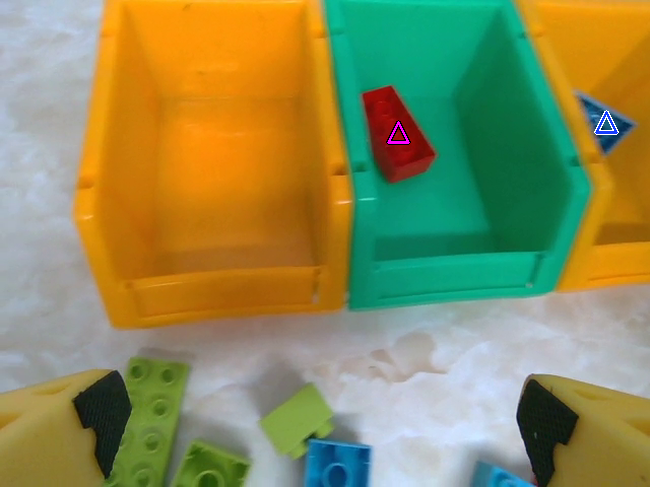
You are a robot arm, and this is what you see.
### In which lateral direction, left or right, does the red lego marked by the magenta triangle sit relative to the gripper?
right

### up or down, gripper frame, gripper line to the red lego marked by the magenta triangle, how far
24 mm up

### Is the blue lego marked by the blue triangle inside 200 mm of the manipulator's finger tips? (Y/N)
N

